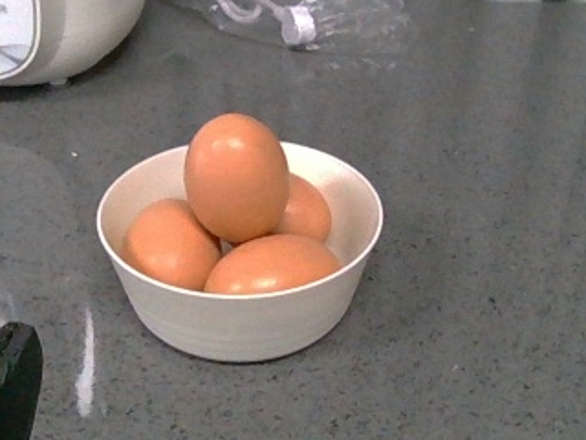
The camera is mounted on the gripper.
Input: In the approach direction, what's the distance between the fingertips and the egg near (235, 178)?
Output: about 6.6 inches
Input: Operator check: the egg near (235, 178) left or right of TCP?
Output: left
